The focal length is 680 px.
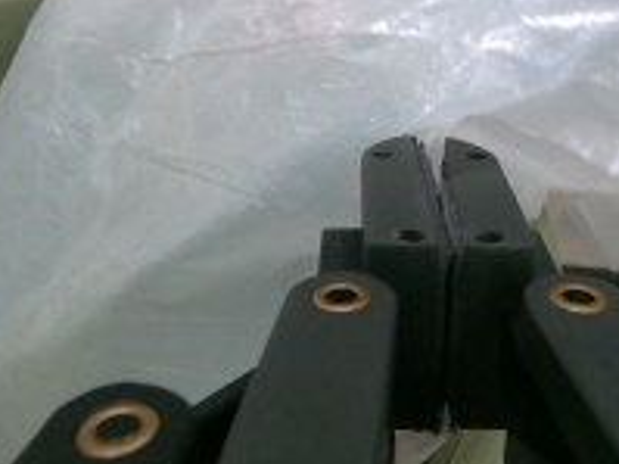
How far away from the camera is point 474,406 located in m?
0.092

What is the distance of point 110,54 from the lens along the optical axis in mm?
190

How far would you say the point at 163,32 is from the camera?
0.184 meters

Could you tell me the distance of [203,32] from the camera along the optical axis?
180 millimetres

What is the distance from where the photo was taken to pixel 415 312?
0.288 ft

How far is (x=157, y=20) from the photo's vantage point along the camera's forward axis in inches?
7.30

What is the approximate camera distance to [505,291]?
8.6 centimetres
